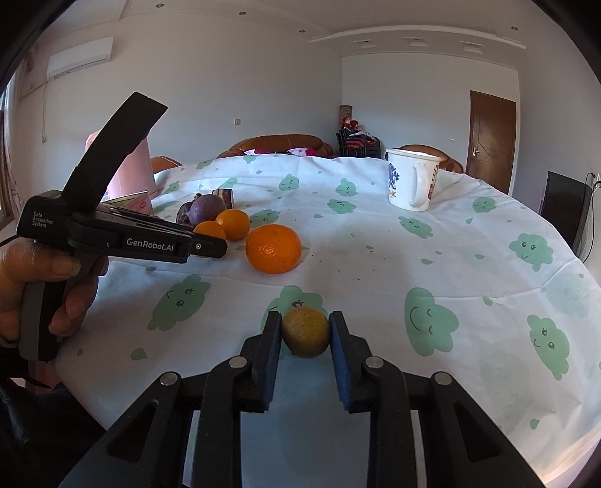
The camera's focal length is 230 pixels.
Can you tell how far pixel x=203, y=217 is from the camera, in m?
Pixel x=203, y=217 is at a depth of 0.25 m.
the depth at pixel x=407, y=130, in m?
From the viewpoint of this photo, pixel x=407, y=130 is 3.41 m away.
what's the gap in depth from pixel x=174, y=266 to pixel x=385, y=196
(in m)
The extra depth of pixel x=385, y=196 over pixel x=174, y=266 is 0.21 m.
